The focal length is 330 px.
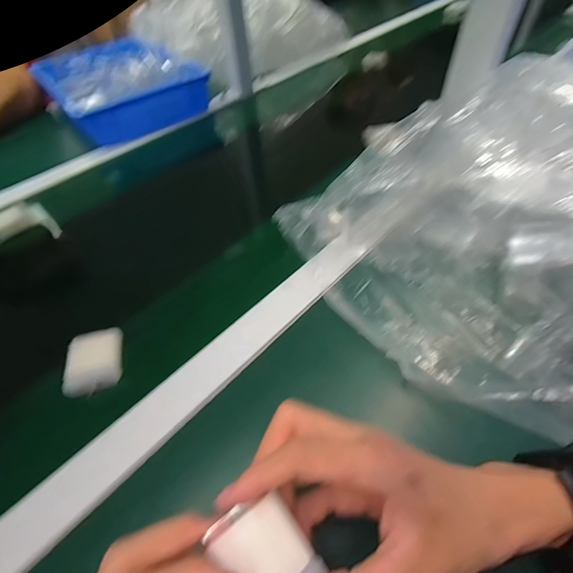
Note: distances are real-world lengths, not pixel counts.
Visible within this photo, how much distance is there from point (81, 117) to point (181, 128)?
0.159 m

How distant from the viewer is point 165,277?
23.17 inches

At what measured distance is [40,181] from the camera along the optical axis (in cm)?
50.3

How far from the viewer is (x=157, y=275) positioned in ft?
1.901

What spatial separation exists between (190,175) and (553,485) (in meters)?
0.649

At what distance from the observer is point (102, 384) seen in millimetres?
284

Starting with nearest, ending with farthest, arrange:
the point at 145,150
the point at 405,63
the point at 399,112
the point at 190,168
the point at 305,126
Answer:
the point at 145,150
the point at 190,168
the point at 405,63
the point at 399,112
the point at 305,126

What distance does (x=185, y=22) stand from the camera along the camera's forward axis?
2.207 ft

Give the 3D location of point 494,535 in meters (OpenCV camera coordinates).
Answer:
(0.102, 0.123, 0.162)

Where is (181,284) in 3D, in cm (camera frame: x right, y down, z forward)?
(-19.3, -0.5, 60.4)

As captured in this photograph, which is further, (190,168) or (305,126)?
(305,126)

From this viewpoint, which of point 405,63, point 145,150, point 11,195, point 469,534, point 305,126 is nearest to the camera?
point 469,534

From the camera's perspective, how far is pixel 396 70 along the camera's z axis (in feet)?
3.705

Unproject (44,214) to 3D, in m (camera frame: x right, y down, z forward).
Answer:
(-0.350, -0.104, 0.476)

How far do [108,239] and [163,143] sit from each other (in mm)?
202

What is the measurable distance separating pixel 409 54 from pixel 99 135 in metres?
1.020

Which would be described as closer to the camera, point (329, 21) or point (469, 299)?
point (469, 299)

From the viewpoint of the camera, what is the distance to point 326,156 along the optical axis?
148.2cm

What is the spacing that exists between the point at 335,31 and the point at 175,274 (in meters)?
0.661

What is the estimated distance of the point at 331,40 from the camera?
0.755 meters

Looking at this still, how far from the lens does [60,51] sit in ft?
2.290

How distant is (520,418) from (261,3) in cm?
78.9

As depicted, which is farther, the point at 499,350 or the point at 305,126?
the point at 305,126
